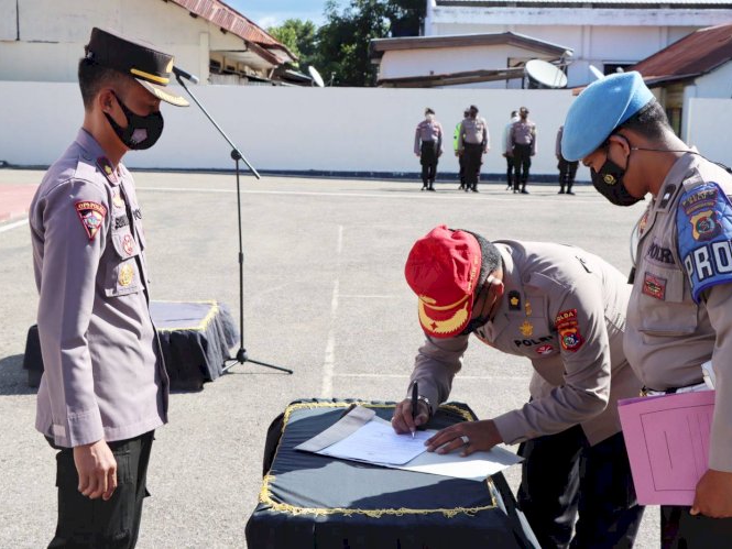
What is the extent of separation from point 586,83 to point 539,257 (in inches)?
1295

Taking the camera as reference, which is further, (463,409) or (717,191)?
(463,409)

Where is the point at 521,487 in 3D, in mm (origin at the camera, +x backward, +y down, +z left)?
(-3427, 806, -586)

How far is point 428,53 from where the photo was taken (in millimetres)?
31906

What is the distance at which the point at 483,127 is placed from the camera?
72.0 feet

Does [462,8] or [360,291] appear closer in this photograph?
[360,291]

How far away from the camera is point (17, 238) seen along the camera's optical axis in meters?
12.2

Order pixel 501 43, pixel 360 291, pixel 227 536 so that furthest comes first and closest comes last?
pixel 501 43
pixel 360 291
pixel 227 536

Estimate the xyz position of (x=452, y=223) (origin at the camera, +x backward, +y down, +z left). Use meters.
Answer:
(-14.43, -0.80, -1.38)

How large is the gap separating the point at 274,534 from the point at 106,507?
0.65 metres

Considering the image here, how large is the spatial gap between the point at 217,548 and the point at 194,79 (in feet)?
9.56

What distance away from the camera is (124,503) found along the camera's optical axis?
106 inches

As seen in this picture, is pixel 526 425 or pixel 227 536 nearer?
pixel 526 425

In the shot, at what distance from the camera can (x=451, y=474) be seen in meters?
2.56

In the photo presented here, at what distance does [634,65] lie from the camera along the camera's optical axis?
35.0 meters

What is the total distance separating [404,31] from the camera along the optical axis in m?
51.2

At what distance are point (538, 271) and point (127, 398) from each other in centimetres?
133

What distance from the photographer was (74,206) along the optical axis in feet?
8.11

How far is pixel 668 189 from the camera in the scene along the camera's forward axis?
2381 millimetres

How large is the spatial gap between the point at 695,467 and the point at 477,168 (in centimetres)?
1943

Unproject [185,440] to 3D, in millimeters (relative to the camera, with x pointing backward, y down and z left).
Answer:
(-5172, 944, 1025)

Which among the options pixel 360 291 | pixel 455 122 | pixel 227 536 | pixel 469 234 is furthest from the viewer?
pixel 455 122

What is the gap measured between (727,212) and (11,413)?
15.2 feet
